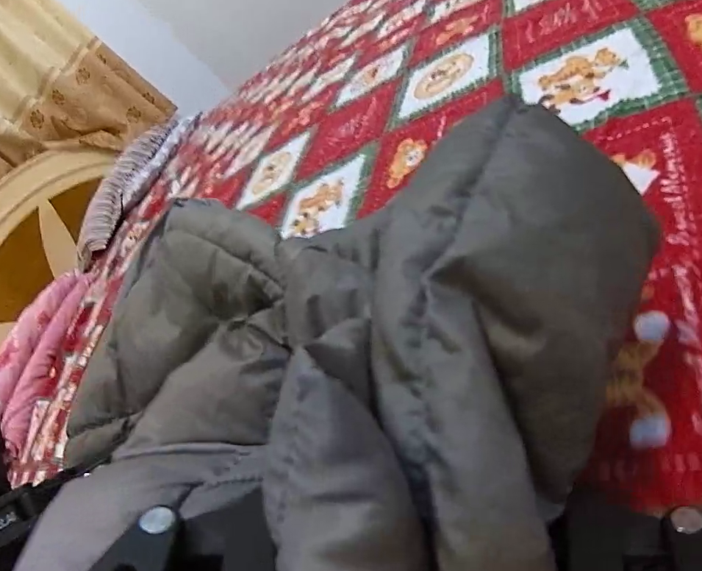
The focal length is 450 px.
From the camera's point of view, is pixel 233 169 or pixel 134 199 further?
pixel 134 199

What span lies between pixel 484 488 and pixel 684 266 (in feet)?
0.303

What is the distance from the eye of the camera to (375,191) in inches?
10.19

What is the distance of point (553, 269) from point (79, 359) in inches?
29.32

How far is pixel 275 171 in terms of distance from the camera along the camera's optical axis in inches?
16.50

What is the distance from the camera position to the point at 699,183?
0.360 feet

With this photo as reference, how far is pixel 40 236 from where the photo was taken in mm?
1307

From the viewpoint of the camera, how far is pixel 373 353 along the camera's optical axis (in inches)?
3.38

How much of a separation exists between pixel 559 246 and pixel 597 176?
0.023m

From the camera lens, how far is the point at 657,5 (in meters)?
0.171

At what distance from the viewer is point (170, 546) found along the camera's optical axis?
0.216 feet

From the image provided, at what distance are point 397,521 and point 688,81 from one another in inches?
7.59

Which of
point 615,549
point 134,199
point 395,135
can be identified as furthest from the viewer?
point 134,199

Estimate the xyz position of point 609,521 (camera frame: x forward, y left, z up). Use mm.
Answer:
(64, -46, -44)

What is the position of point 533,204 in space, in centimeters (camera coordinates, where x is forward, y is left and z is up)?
(8.4, -3.7, 1.7)

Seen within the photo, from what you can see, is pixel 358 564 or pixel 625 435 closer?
pixel 358 564

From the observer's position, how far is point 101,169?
148.4 cm

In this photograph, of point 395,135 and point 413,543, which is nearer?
point 413,543

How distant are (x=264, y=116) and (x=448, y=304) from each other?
2.160 feet

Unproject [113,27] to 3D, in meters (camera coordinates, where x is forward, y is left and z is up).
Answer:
(1.697, 1.209, 1.228)

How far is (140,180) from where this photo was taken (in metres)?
1.298

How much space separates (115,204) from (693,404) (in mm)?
1511

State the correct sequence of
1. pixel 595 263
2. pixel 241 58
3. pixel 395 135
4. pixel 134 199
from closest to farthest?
pixel 595 263, pixel 395 135, pixel 134 199, pixel 241 58
